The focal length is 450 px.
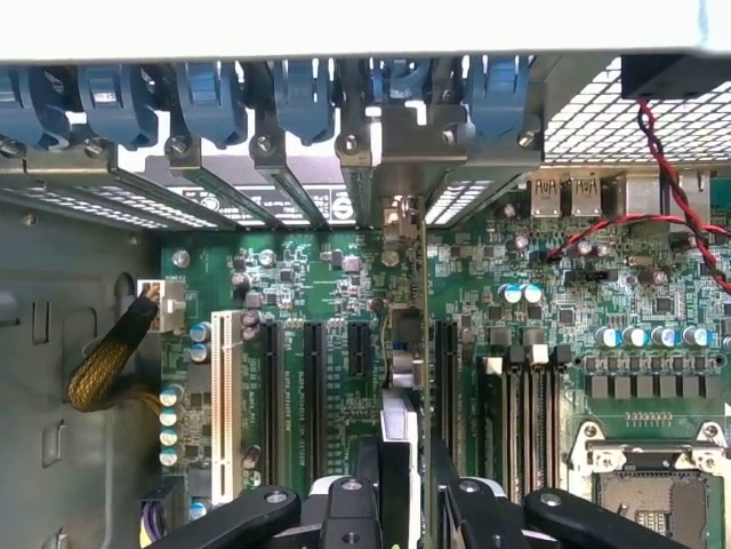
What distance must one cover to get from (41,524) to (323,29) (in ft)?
0.586

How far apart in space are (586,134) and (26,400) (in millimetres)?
202

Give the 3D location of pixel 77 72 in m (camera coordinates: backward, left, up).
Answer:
(-0.098, 0.063, 0.045)

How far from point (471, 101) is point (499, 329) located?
0.450 ft

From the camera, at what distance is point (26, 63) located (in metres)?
0.066

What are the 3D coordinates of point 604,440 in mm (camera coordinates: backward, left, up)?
(-210, -113, -76)

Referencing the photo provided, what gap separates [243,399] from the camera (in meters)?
0.214

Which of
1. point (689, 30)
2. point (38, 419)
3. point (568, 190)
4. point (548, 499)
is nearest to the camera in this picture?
point (689, 30)

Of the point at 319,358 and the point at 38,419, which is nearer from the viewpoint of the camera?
the point at 38,419

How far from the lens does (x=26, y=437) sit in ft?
0.470

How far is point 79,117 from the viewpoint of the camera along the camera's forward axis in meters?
0.105

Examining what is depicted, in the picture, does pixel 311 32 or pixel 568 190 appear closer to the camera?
pixel 311 32

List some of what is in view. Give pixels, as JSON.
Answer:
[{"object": "gpu", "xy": [409, 343]}]

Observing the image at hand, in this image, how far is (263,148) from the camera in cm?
10.6

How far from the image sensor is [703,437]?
0.209m

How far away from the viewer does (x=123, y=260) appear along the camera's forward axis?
199 mm

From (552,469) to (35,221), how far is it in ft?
0.761

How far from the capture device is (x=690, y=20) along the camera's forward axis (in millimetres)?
63
